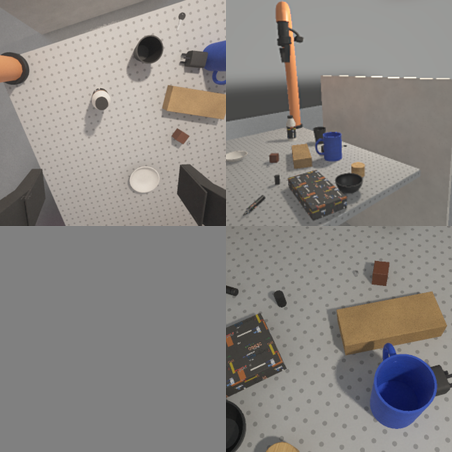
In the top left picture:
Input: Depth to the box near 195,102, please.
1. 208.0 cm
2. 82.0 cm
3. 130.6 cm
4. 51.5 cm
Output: 4. 51.5 cm
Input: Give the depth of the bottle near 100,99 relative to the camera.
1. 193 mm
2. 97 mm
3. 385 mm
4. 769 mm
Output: 3. 385 mm
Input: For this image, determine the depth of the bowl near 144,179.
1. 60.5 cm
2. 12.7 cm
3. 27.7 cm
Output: 1. 60.5 cm
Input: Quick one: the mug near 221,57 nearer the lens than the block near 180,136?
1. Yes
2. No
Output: 1. Yes
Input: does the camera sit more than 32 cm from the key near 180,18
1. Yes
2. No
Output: 1. Yes
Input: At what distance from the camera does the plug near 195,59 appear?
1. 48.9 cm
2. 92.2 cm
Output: 1. 48.9 cm
